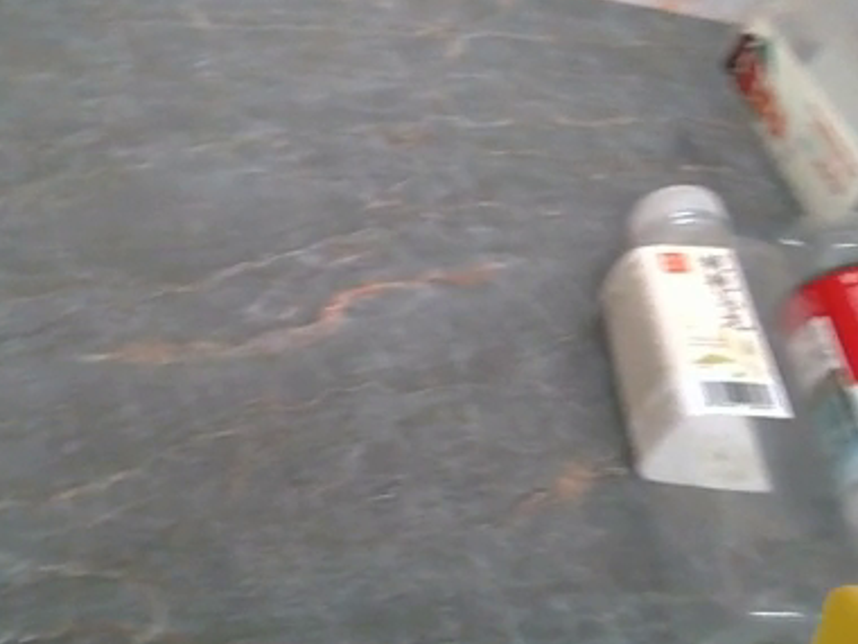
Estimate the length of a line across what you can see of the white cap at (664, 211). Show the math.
Actual size ≈ 3.9 cm
Opposite edges: (627, 222), (716, 196)
Size in pixels = √((716 − 627)² + (222 − 196)²) = 93 px
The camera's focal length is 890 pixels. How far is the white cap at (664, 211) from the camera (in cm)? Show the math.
Distance from the camera = focal length × actual size ÷ size in pixels = 890 × 3.9 ÷ 93 = 37.3 cm
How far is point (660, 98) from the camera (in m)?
0.497
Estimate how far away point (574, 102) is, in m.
0.477
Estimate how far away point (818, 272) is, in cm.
36.5
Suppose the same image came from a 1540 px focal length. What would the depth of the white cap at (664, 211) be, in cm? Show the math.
Distance from the camera = focal length × actual size ÷ size in pixels = 1540 × 3.9 ÷ 93 = 64.6 cm
